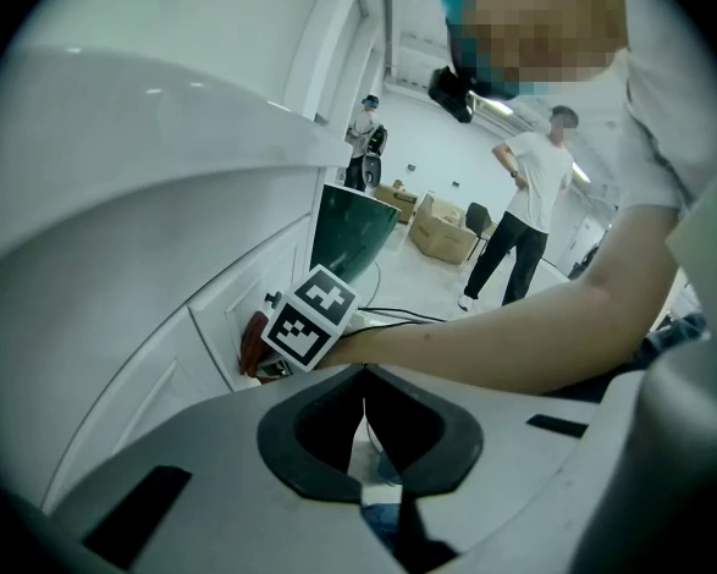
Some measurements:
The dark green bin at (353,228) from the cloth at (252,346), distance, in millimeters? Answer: 511 mm.
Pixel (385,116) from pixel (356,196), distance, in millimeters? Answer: 4228 mm.
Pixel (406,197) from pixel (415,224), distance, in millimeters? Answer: 707 mm.
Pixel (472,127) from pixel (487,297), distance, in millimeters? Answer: 3938 mm.
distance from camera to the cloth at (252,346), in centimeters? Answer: 22.7 cm.
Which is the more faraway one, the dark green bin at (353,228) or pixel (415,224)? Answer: Pixel (415,224).
